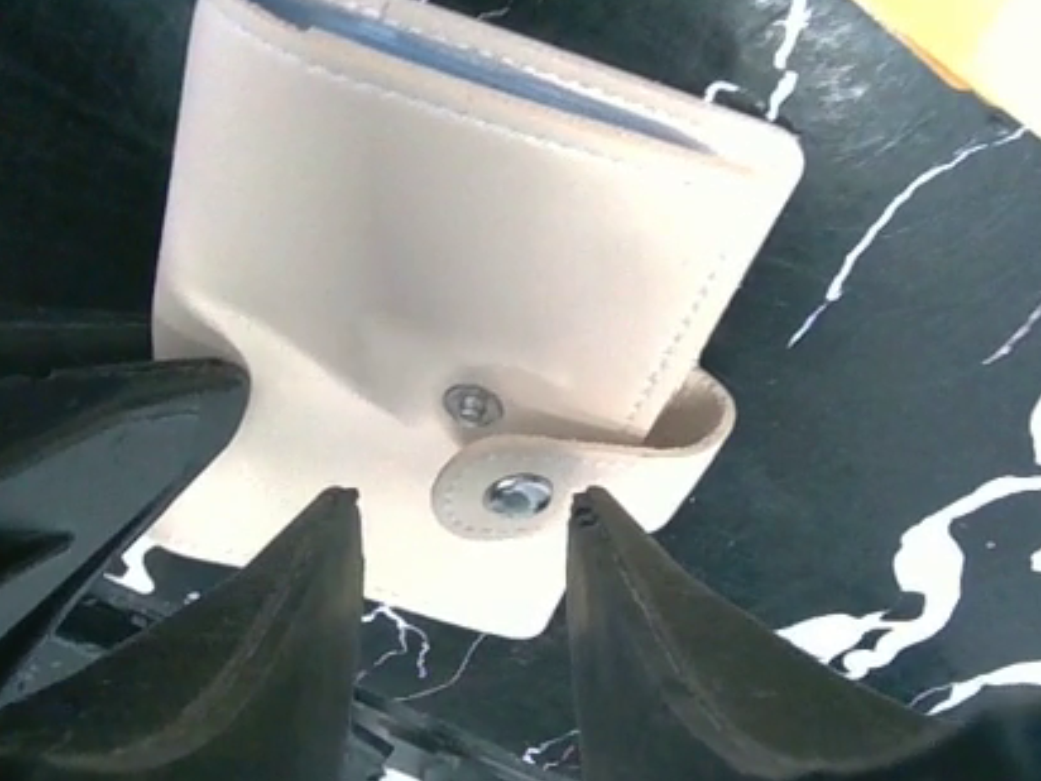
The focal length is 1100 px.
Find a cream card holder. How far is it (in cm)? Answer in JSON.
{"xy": [468, 216], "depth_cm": 14.2}
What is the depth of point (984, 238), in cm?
15.2
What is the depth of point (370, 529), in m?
0.185
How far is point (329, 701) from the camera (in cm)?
11.9
